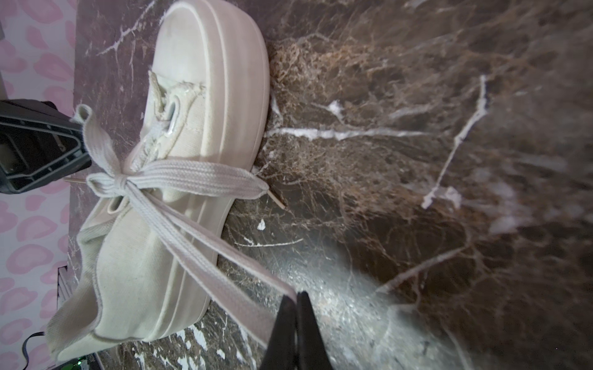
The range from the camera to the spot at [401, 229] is 10 cm.
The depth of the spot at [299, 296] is 9 cm.
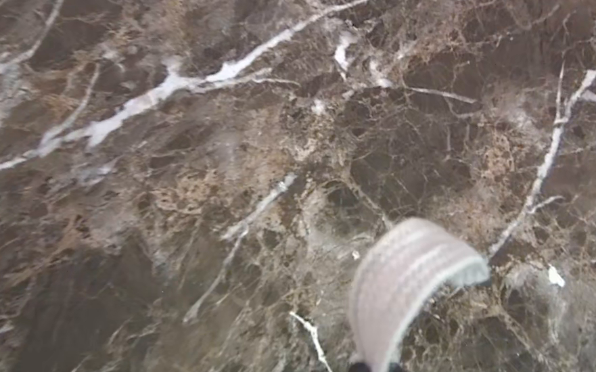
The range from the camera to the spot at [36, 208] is 24 cm.
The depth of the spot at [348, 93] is 27 cm.
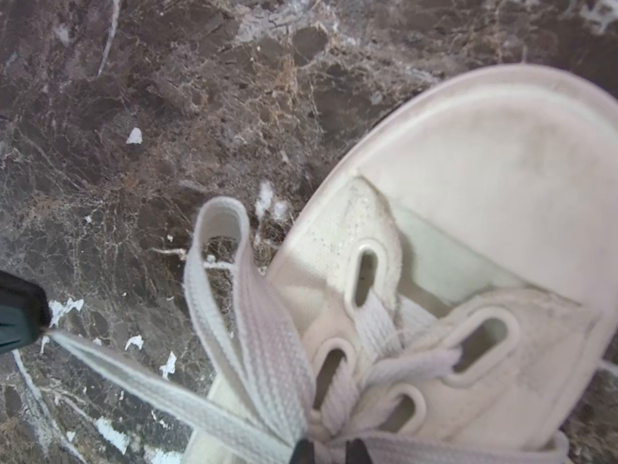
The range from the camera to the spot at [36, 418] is 21 cm.
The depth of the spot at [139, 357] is 19 cm.
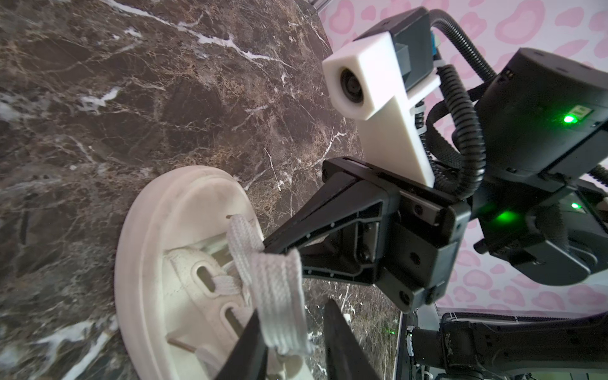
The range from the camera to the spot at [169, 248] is 13 cm.
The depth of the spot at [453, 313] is 73 cm.
